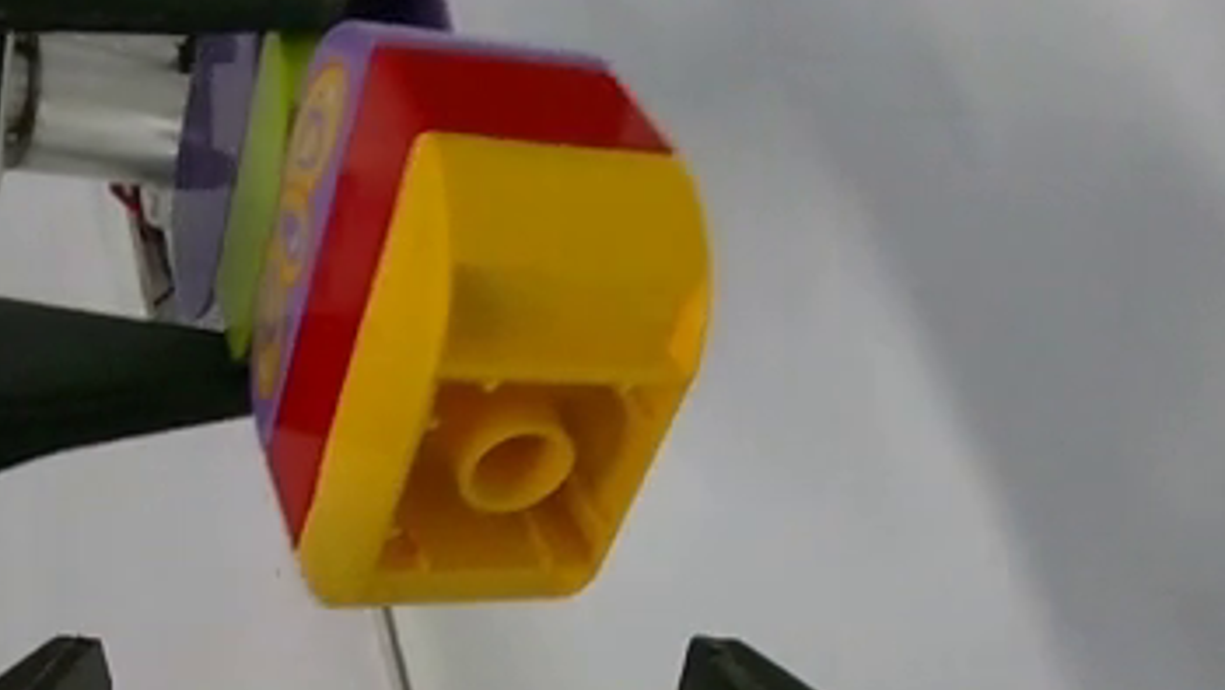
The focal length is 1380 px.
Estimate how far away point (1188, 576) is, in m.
0.244
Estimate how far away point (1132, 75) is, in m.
0.252
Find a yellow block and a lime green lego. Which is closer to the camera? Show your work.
Yellow block: at (526, 352), depth ≈ 13.9 cm
Lime green lego: at (288, 54), depth ≈ 18.5 cm
Compare the depths: 13.9 < 18.5
Answer: yellow block
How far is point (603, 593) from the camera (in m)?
0.378
